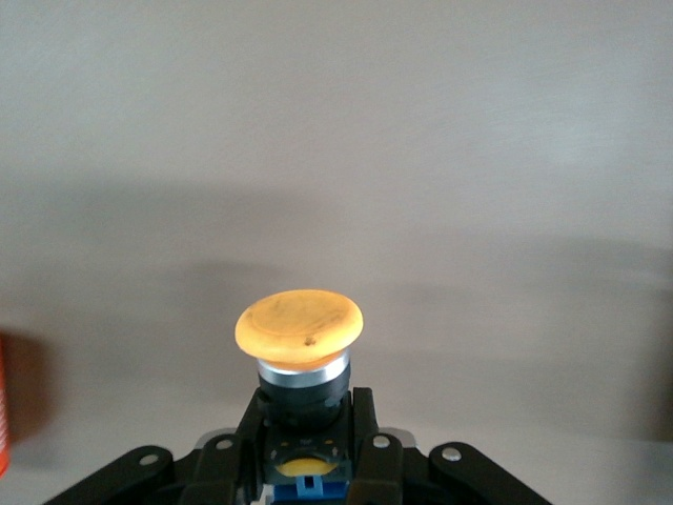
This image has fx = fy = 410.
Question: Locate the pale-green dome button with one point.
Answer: no pale-green dome button in this image

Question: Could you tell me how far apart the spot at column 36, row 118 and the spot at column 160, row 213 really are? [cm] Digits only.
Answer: 7.2

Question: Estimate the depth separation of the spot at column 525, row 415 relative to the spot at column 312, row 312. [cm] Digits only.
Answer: 10.7

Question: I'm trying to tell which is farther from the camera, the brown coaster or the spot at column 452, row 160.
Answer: no brown coaster visible

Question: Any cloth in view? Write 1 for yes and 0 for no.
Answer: 0

